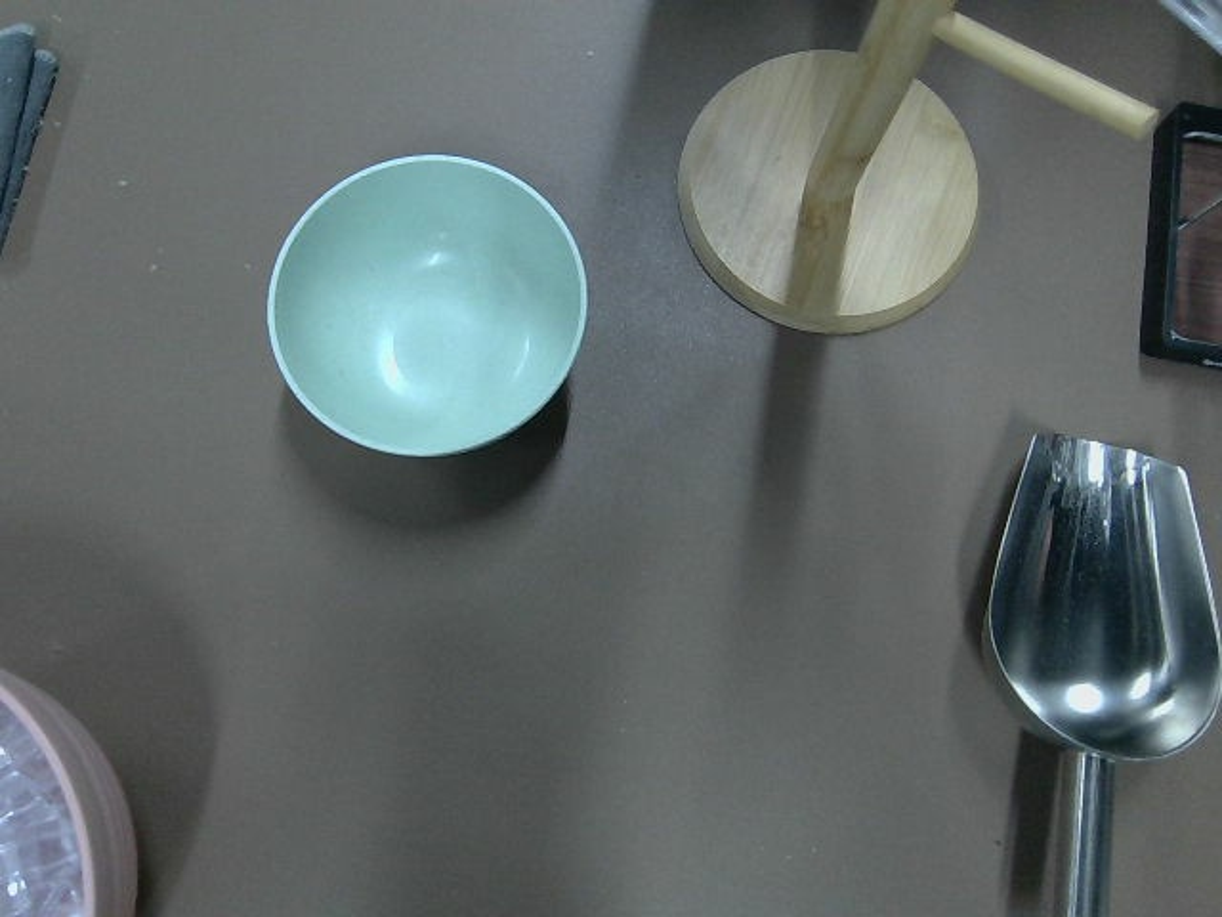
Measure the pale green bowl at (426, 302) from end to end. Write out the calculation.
Physical span ≈ 13.4 cm
Endpoints: (268, 305), (587, 305)
Apparent span = 587 - 268 = 319 px
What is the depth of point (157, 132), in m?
0.449
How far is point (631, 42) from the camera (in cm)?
46.4
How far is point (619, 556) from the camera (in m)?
0.405
